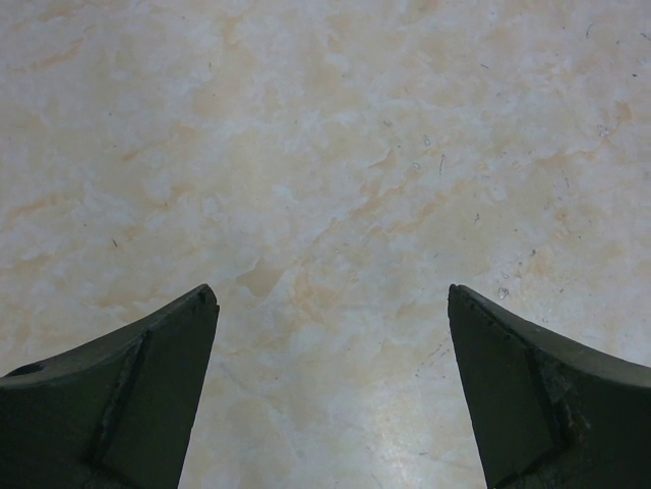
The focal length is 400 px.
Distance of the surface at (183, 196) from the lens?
It's roughly 35.4 centimetres from the lens.

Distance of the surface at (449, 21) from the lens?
It's roughly 37.1 centimetres from the lens.

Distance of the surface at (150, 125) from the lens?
It's roughly 36.8 centimetres from the lens.

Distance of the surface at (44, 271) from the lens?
It's roughly 34.8 centimetres from the lens.

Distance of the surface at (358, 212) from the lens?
It's roughly 34.3 centimetres from the lens.

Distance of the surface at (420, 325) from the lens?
It's roughly 32.4 centimetres from the lens.

